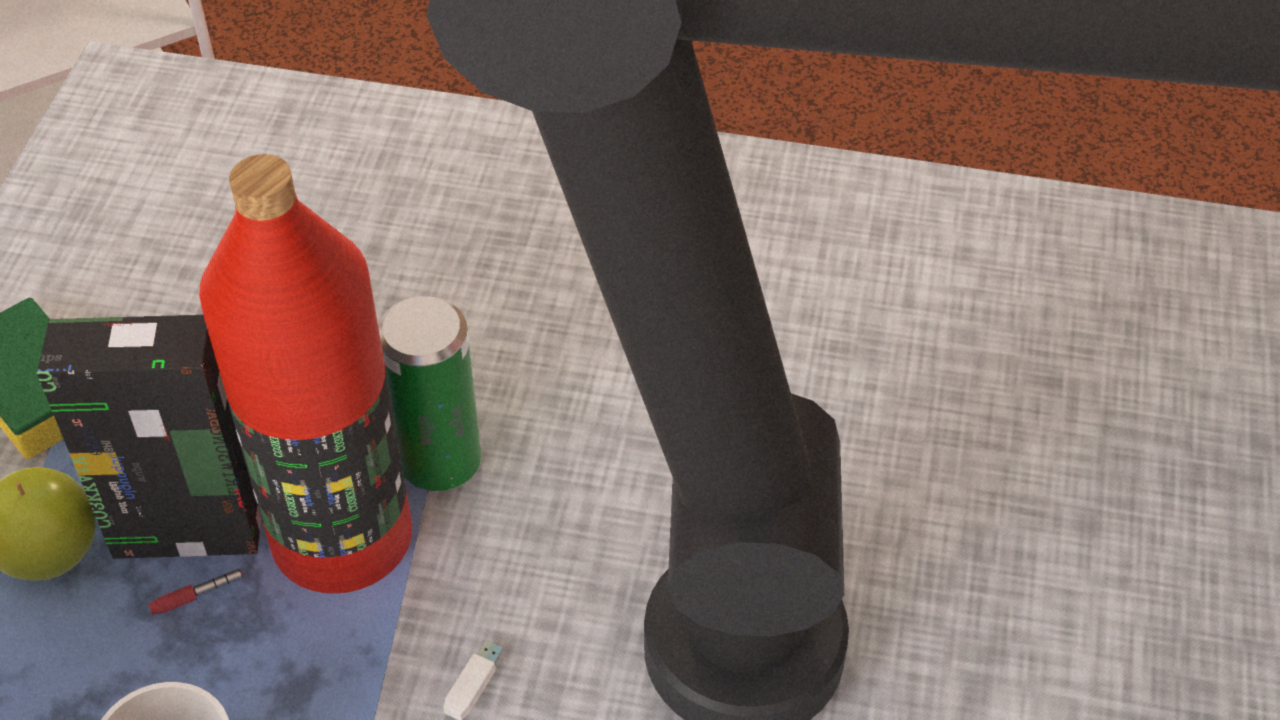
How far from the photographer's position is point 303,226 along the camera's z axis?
894 mm

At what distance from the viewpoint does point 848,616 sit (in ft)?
3.54

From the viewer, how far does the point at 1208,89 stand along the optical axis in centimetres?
226.3

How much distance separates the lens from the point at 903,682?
1049 millimetres

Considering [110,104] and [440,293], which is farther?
[110,104]

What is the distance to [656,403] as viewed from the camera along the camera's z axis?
0.84 meters

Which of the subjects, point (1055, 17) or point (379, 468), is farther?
point (379, 468)

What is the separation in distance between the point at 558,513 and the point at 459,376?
4.86 inches

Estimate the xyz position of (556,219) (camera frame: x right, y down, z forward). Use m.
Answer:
(-0.060, -0.101, 1.288)

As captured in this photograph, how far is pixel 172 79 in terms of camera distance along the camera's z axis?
1.38 metres

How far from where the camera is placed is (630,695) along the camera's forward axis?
3.424ft

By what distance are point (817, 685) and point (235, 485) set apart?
0.36m

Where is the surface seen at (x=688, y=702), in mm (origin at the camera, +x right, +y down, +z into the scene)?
(27, 193, 1011)

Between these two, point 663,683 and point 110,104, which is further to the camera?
point 110,104

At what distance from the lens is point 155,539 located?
108.7 centimetres

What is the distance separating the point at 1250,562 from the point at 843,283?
328mm

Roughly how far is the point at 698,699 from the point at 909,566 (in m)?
0.17
